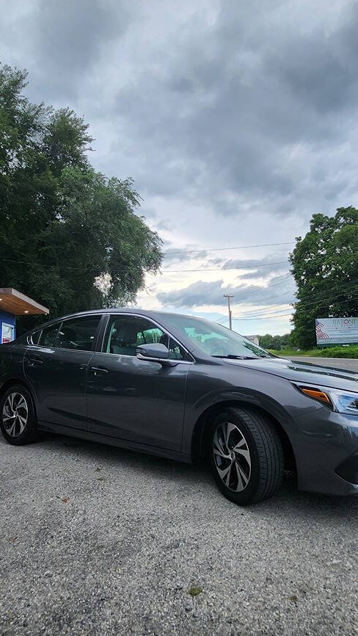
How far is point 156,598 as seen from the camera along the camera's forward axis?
5.12ft

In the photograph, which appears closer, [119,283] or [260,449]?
[260,449]

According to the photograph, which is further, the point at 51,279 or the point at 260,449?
the point at 51,279

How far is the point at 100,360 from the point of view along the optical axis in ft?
11.0

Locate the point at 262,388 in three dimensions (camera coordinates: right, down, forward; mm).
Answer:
(579, 487, 2414)

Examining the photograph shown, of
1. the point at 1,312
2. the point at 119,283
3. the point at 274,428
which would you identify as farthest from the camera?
the point at 119,283

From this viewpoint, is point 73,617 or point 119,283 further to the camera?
point 119,283

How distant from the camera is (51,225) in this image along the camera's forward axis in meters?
23.1

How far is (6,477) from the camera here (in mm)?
3010

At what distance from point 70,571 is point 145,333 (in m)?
1.89

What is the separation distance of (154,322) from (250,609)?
221 centimetres

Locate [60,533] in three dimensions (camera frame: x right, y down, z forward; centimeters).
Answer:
(-68, 125, 212)

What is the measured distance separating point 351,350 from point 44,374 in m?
31.7

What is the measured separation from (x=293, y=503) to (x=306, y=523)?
0.88 ft

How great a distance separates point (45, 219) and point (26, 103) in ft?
26.8

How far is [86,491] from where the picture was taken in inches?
106

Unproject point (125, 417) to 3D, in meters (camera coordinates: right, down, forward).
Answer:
(-0.43, 0.84, 3.04)

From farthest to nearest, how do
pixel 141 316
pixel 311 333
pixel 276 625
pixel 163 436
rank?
pixel 311 333, pixel 141 316, pixel 163 436, pixel 276 625

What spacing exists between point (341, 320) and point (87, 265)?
27958 millimetres

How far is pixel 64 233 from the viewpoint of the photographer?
23093 millimetres

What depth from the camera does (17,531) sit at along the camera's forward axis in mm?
2166

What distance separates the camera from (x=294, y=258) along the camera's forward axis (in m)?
46.8

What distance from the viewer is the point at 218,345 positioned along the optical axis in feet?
10.5
